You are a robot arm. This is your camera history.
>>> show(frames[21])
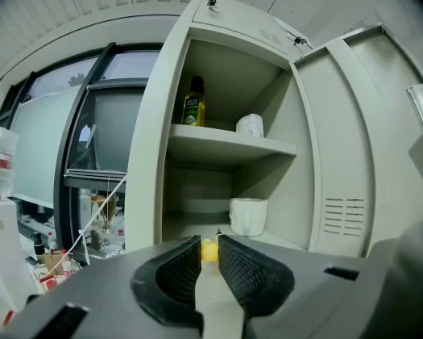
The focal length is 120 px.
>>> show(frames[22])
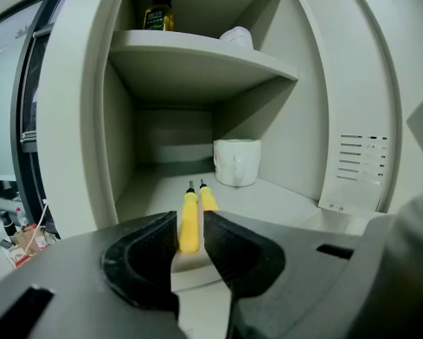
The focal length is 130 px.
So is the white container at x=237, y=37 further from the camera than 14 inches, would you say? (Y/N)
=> N
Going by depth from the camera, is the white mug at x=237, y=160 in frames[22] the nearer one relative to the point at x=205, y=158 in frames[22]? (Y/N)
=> Y
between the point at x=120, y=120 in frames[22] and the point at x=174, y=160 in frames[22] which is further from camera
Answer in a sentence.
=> The point at x=174, y=160 in frames[22] is deeper.
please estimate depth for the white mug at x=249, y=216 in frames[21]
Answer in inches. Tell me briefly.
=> Close to 10.7 inches.
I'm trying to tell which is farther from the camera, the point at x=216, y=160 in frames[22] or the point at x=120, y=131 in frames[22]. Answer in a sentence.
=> The point at x=216, y=160 in frames[22] is further.
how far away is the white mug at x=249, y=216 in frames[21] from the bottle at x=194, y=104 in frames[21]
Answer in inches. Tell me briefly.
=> Somewhere around 11.8 inches.
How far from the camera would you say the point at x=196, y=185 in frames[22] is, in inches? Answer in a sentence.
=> I'd say 10.7 inches.
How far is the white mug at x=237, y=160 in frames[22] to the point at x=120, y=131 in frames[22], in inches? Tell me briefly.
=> Straight line: 9.0 inches.
